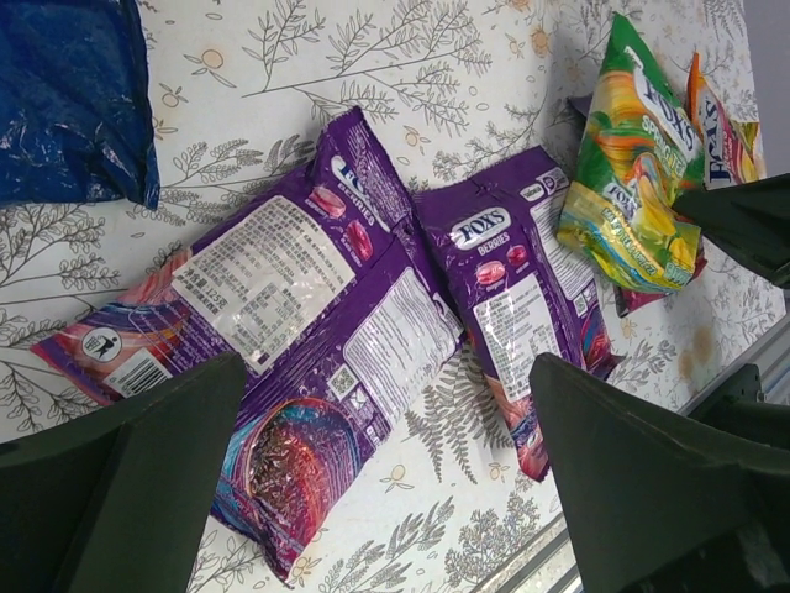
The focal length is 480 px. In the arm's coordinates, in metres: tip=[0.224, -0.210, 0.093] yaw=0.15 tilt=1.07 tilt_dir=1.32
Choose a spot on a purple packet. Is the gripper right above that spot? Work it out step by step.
Purple packet: pixel (525, 295)
Going straight down, the gripper lands at: (310, 357)
Error right in the image: about 0.132 m
Error up in the image: about 0.032 m
Image right, in the arm's axes = (cos(yaw), sin(yaw)) = (cos(0.15), sin(0.15)) = (0.989, 0.149)
Image up, in the arm's axes = (-sin(yaw), cos(yaw)) = (-0.149, 0.989)
Move = error right * image right + error up * image up = 0.132 * (0.989, 0.149) + 0.032 * (-0.149, 0.989) = (0.126, 0.051) m
Goal = tip + move = (0.224, -0.210) + (0.126, 0.051) = (0.350, -0.159) m
Length of the move = sqrt(0.126^2 + 0.051^2) = 0.136 m
Lined up (within 0.02 m)? 0.136 >= 0.02, so no
